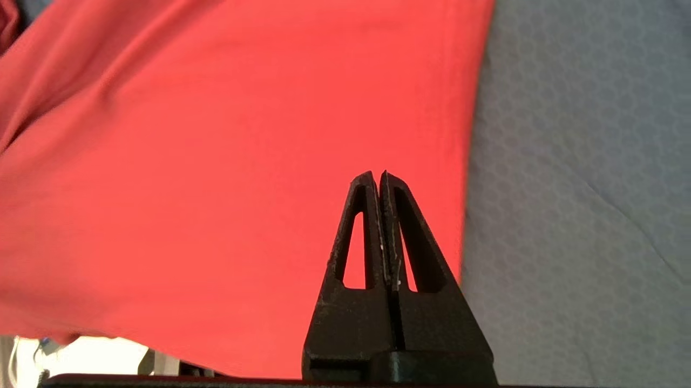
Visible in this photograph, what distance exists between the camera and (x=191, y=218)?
0.238 meters

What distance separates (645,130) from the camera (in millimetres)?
159

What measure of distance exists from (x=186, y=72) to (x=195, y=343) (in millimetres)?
201

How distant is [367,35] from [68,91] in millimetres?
213

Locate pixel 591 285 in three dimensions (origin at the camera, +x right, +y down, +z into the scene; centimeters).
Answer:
(12.6, 4.6, 17.6)

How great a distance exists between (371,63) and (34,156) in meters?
0.255

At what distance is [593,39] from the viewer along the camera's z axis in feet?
0.521

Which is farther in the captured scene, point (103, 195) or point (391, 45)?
point (103, 195)

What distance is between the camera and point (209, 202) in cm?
23.3

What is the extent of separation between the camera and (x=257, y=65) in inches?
8.07

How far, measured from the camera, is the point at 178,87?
0.711ft

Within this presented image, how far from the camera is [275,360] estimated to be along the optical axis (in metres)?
0.250

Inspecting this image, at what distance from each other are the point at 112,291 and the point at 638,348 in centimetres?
35.7

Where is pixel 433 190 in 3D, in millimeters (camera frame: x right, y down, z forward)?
(46, -3, 186)

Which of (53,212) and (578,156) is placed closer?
(578,156)

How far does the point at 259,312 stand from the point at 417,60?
0.191m

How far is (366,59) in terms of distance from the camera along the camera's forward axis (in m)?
0.186

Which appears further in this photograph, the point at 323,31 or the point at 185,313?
the point at 185,313

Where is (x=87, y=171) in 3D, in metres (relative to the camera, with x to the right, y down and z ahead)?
(-0.197, -0.018, 0.259)

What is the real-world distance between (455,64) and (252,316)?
0.680 feet

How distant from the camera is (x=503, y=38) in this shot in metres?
0.169
